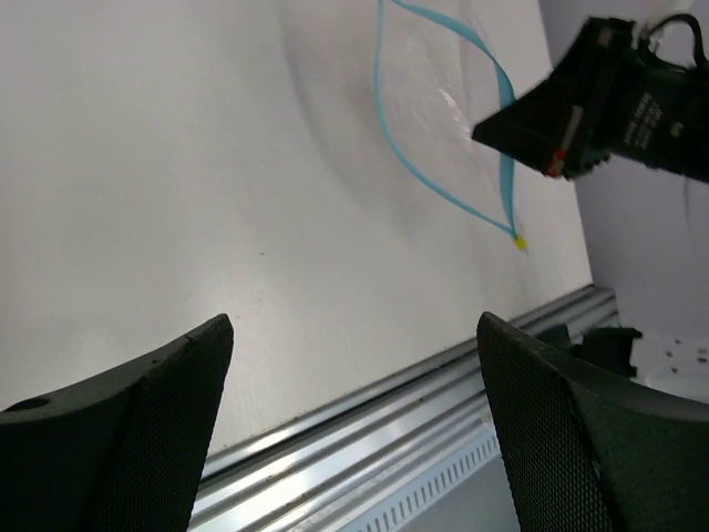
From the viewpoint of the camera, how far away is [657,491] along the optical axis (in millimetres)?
62

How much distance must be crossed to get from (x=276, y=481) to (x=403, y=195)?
32.1cm

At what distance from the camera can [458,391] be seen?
527mm

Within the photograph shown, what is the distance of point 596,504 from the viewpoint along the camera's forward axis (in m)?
0.08

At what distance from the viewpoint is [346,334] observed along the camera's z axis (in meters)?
0.43

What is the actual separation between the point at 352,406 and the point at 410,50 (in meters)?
0.41

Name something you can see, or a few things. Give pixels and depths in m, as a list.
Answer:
- zip-top bag (432,100): 0.532 m

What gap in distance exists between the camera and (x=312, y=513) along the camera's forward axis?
39.2 centimetres

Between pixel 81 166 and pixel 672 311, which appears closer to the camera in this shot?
pixel 81 166

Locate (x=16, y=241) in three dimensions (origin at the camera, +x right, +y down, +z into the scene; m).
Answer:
(-0.221, -0.018, 0.276)

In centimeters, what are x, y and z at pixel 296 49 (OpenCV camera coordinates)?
(-6.1, -21.6, 42.3)

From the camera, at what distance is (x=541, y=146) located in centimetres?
31.6

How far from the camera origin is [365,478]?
1.414 feet

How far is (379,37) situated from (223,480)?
0.48 meters

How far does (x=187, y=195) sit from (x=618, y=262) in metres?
0.77

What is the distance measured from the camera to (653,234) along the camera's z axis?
748 millimetres

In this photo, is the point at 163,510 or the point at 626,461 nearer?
the point at 626,461

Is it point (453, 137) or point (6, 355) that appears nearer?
point (6, 355)
